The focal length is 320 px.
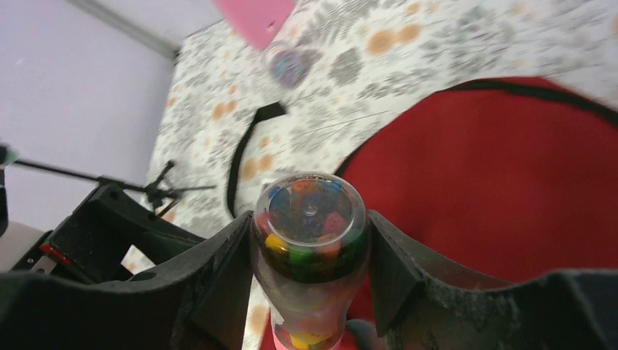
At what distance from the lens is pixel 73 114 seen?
727 millimetres

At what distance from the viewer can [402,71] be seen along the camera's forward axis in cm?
40.6

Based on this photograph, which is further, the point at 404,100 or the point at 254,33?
the point at 254,33

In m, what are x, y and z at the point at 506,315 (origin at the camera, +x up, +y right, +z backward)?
(-0.020, 0.028, -0.045)

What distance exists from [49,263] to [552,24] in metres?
0.48

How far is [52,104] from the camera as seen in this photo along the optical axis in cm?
69.6

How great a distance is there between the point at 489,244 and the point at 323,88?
328mm

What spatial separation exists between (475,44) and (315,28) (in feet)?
0.89

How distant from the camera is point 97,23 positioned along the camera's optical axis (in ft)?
2.49

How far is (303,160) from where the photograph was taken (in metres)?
0.47

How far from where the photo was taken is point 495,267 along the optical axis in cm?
24.0

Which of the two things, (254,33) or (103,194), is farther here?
(254,33)

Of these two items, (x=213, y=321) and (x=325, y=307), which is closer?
(x=213, y=321)

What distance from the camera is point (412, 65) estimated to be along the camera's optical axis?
0.40 metres

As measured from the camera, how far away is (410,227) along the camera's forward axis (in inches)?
11.36

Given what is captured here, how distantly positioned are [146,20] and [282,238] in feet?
2.99

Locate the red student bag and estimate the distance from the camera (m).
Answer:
[510, 168], 0.246 m

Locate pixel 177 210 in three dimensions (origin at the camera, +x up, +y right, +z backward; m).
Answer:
(-0.065, -0.277, -0.647)
